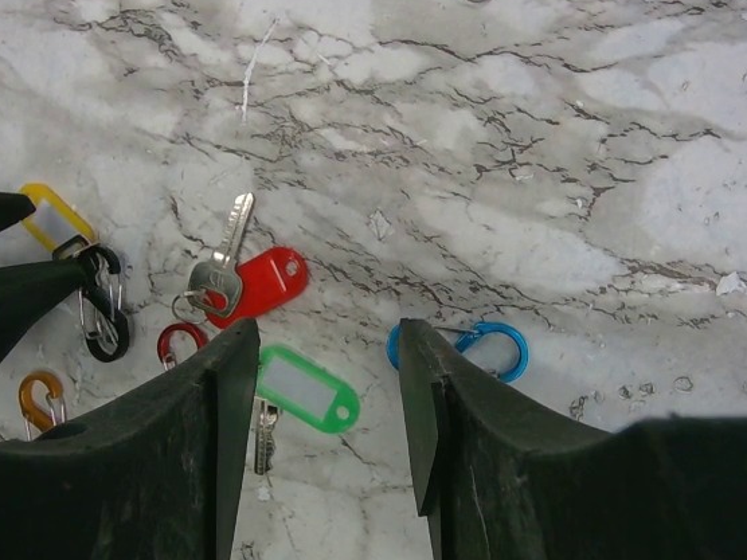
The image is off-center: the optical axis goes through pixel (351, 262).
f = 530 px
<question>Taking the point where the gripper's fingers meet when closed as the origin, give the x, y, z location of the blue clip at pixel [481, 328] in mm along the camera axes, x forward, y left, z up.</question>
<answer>(45, -55, -6)</answer>
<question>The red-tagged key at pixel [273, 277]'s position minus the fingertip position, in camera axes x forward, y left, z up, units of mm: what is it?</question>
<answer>(66, 25, 12)</answer>
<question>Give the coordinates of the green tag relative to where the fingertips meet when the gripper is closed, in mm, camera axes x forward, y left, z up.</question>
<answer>(65, 14, -32)</answer>
